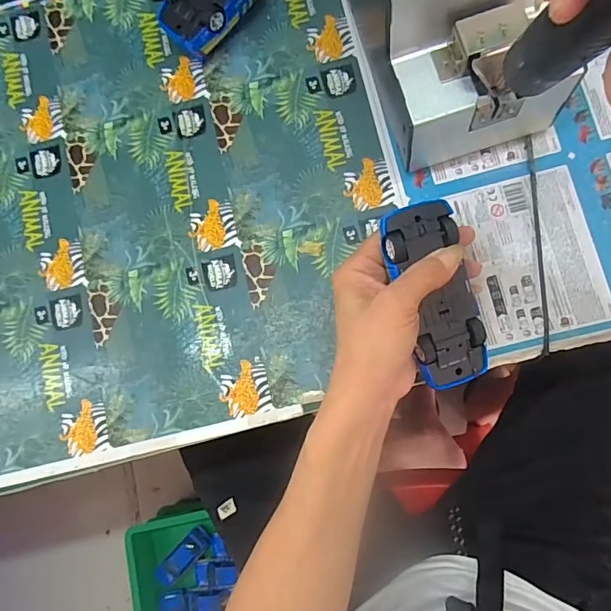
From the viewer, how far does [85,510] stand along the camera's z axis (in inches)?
45.79

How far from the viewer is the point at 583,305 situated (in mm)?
350

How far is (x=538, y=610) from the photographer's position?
396 millimetres

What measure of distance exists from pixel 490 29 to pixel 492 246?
0.16 meters

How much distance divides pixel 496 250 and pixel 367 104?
0.567 feet

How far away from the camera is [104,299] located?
42.0 centimetres

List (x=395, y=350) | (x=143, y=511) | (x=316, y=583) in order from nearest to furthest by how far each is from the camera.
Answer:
(x=395, y=350) < (x=316, y=583) < (x=143, y=511)

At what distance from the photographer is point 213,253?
410 mm

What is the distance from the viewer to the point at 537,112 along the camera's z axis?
0.36 meters

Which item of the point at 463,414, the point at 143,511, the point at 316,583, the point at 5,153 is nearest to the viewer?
the point at 316,583

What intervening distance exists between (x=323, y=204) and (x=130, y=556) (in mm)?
919

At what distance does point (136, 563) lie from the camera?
986 millimetres

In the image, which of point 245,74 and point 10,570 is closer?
point 245,74

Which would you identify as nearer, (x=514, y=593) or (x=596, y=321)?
(x=596, y=321)

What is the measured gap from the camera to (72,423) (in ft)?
1.34

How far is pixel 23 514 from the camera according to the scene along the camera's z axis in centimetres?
116.2

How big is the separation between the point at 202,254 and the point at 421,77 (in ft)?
0.74

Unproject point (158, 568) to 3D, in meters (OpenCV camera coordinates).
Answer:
(-0.309, 0.560, 1.017)

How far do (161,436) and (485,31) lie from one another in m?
0.39

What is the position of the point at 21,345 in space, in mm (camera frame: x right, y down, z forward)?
(-247, 35, 428)

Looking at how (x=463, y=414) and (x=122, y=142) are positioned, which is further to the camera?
(x=463, y=414)

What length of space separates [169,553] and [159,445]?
0.79 metres

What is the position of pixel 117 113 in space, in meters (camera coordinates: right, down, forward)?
(-0.173, -0.179, 0.444)
